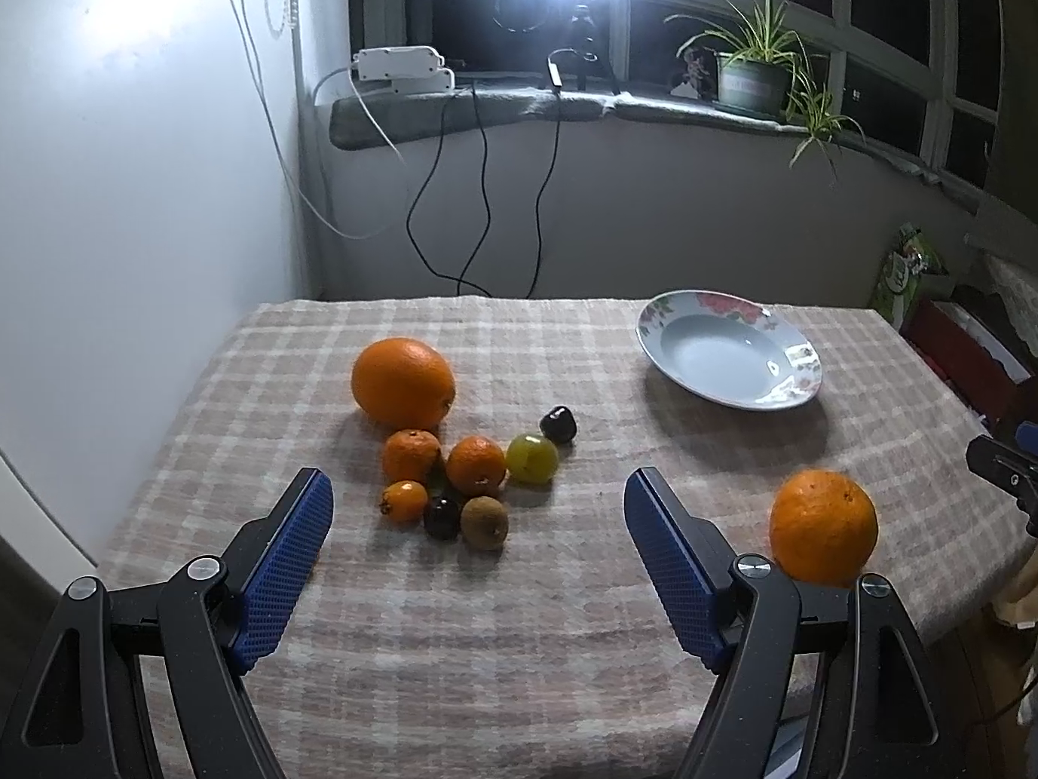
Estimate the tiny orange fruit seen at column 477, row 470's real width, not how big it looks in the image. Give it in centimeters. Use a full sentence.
In reality, the tiny orange fruit seen at column 477, row 470 is 3.7 centimeters wide.
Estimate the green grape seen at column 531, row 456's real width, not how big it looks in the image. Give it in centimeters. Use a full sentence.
In reality, the green grape seen at column 531, row 456 is 3.4 centimeters wide.
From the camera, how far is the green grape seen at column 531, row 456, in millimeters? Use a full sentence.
The green grape seen at column 531, row 456 has a depth from the camera of 282 millimeters.
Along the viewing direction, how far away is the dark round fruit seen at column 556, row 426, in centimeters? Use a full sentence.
The dark round fruit seen at column 556, row 426 lies at roughly 31.5 centimeters from the camera.
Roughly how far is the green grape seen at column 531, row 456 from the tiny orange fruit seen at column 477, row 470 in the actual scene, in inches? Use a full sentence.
Measured in 3D, the distance from the green grape seen at column 531, row 456 to the tiny orange fruit seen at column 477, row 470 is 1.4 inches.
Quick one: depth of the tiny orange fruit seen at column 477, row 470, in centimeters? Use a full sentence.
The tiny orange fruit seen at column 477, row 470 is at a depth of 27.3 centimeters.
